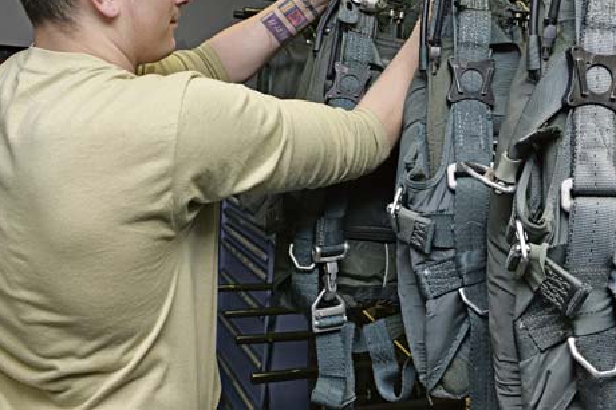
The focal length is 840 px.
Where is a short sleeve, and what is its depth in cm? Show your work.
Location: (268, 142)
Edges: (177, 142), (389, 145)
Apparent size = sqrt((389 - 177)**2 + (145 - 142)**2) = 212 px
True size ~ 27.6 cm
Distance = focal length * true size / apparent size = 840 * 27.6 / 212 = 109.4 cm
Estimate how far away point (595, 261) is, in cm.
90.5
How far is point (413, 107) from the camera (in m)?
1.212
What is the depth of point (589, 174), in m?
0.900
